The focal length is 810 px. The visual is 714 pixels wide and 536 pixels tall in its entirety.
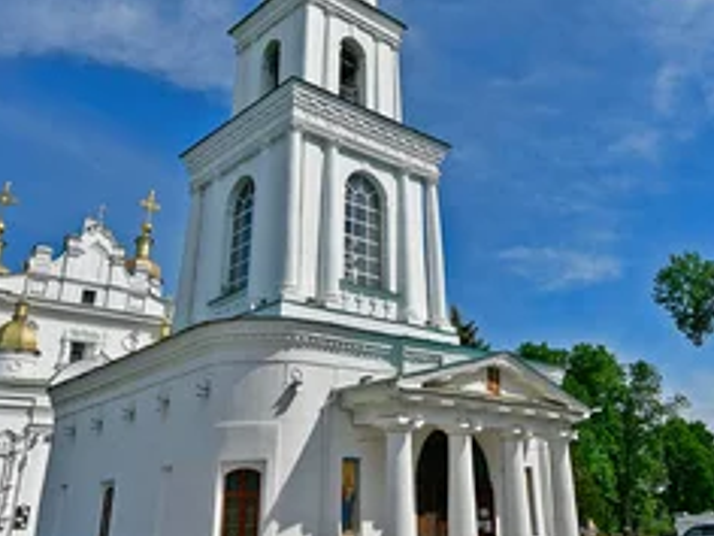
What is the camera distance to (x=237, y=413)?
18.8 meters

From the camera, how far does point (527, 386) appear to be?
20709 mm

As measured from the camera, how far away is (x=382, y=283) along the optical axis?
2266 centimetres

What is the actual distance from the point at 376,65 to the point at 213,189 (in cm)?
627

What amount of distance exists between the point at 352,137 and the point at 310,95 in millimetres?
1758

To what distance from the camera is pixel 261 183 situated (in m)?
22.1

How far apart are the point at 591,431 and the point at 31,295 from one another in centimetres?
3101

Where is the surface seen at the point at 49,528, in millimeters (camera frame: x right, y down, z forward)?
(-8968, 7530, 25667)

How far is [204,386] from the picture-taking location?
1960cm

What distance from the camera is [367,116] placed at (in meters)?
22.8

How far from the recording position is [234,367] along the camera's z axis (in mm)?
19066

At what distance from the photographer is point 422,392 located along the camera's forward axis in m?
18.2

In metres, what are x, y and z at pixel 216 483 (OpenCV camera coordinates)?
(-3.02, 4.62, 18.69)

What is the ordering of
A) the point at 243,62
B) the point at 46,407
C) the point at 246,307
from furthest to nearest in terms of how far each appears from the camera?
the point at 46,407 > the point at 243,62 > the point at 246,307

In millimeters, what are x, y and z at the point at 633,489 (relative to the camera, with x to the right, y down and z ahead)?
(16942, 13263, 50015)

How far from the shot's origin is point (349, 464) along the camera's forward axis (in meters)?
19.0

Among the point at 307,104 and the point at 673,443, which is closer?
the point at 307,104

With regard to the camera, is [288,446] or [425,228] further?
[425,228]

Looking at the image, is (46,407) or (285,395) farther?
(46,407)

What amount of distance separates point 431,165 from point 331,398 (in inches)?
326

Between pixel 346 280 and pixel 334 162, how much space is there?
3.22 meters

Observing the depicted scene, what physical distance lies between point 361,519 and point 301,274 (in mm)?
5978

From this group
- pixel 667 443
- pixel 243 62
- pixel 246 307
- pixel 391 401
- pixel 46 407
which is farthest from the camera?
pixel 667 443
